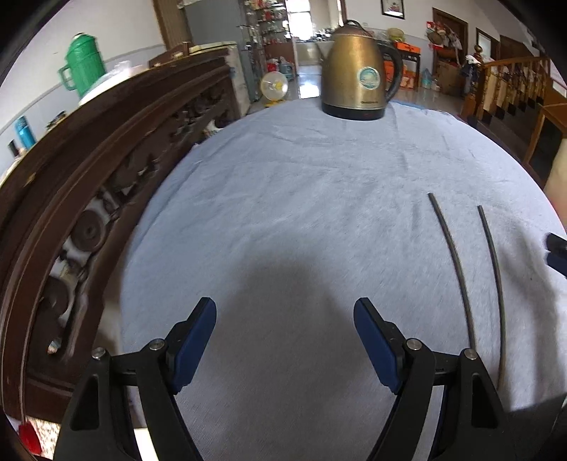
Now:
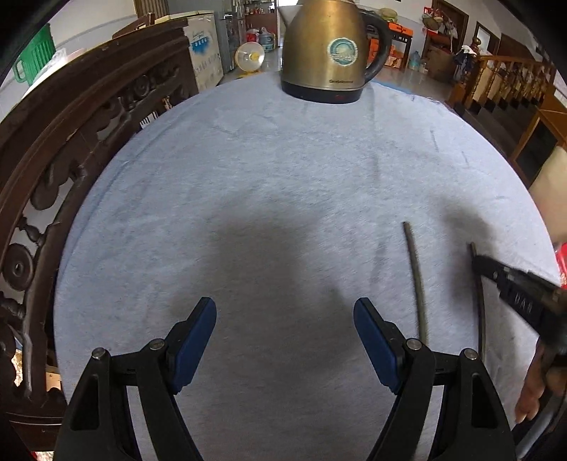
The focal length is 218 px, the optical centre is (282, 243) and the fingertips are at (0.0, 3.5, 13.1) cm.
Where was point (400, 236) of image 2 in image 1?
[428, 203]
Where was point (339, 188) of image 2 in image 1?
[380, 174]
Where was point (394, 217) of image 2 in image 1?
[421, 191]
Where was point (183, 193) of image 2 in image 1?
[266, 178]
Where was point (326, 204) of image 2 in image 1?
[373, 182]
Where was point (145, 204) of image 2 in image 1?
[229, 187]
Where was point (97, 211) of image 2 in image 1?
[179, 193]
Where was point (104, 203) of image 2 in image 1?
[185, 188]
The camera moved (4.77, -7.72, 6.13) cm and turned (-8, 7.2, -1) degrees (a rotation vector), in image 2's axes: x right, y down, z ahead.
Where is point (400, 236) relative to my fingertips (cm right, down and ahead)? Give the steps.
In image 1: (428, 203)
Lens distortion: too large to triangulate
Depth ≈ 18.2 cm
Right of the camera ≈ 10.9 cm
Down from the camera ≈ -0.7 cm
From the fingertips = (right, down, depth) - fingertips = (10.9, -0.7, 18.2) - (0.0, 3.5, 13.1) = (10.9, -4.2, 5.1) cm
If I closed now, would that point be between the fingertips? no
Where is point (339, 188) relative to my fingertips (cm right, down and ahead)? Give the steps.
In image 1: (380, 174)
Lens distortion: too large to triangulate
Depth ≈ 20.9 cm
Right of the camera ≈ 5.7 cm
Down from the camera ≈ -5.5 cm
From the fingertips = (right, down, depth) - fingertips = (5.7, -5.5, 20.9) - (0.0, 3.5, 13.1) = (5.7, -9.0, 7.8) cm
If I closed now, would that point be between the fingertips? no
